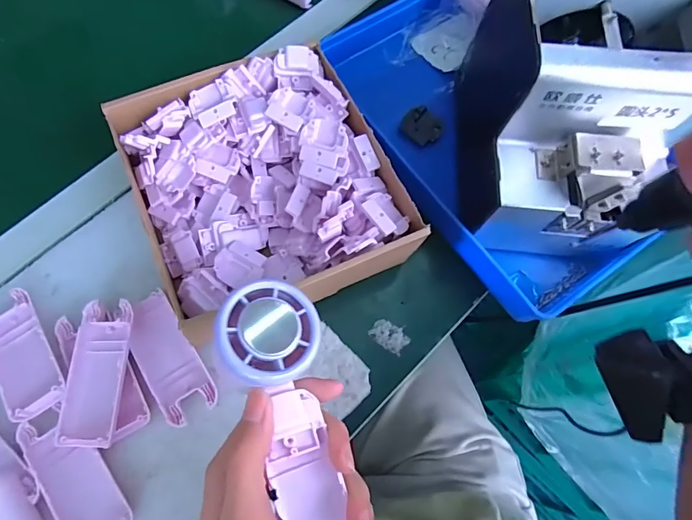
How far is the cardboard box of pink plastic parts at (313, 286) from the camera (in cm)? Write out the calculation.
Opposite edges: (148, 241), (384, 150)
Physical size ≈ 21.0 cm
Apparent size = √((384 - 148)² + (241 - 150)²) = 253 px
Focal length ≈ 430 px
Distance from the camera = focal length · physical size / apparent size = 430 · 21.0 / 253 = 35.7 cm
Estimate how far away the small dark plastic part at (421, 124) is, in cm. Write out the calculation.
Opposite edges: (406, 113), (438, 140)
Physical size ≈ 4.0 cm
Apparent size = √((438 - 406)² + (140 - 113)²) = 42 px
Distance from the camera = focal length · physical size / apparent size = 430 · 4.0 / 42 = 41.0 cm
